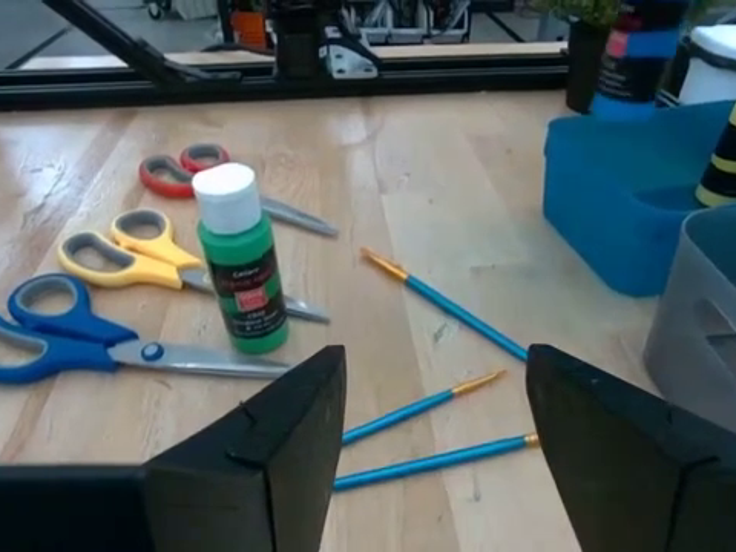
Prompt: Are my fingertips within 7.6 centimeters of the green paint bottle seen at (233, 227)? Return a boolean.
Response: false

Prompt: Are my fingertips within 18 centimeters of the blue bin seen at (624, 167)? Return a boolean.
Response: false

